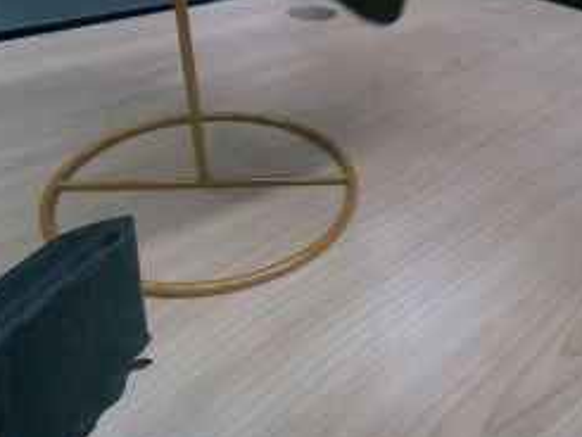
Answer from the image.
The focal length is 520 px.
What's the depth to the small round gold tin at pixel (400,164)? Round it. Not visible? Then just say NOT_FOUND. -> NOT_FOUND
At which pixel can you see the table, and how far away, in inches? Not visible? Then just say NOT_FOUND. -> (500,176), 11 inches
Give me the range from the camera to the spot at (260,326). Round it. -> It's about 8 inches away.
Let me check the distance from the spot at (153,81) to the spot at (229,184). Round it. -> I'd say 6 inches.
